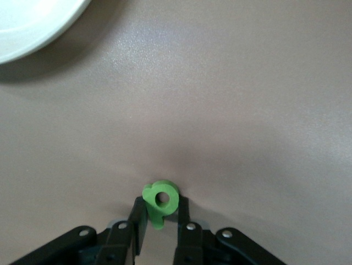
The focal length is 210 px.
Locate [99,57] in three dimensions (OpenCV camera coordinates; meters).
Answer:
(-0.055, -0.053, 0.149)

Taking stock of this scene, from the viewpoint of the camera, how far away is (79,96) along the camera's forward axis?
15.3 cm

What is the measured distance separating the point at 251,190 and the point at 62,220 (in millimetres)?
148

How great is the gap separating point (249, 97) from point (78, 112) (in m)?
0.123

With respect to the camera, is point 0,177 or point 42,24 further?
point 0,177

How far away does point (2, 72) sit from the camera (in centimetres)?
15.5

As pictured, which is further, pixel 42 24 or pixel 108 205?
pixel 108 205

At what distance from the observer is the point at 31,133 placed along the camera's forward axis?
0.160 metres

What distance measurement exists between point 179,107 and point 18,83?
0.395 ft

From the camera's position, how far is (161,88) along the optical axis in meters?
0.149

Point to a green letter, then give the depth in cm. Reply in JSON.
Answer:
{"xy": [160, 200], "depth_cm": 15.5}

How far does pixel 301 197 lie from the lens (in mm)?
151

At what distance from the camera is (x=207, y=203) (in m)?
0.157

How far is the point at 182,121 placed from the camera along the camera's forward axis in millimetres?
150

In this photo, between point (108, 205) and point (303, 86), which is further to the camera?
point (108, 205)

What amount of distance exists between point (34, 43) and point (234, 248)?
0.156m

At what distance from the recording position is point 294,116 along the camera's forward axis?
0.475ft

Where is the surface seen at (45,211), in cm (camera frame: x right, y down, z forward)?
(-10.5, 6.2, 16.7)
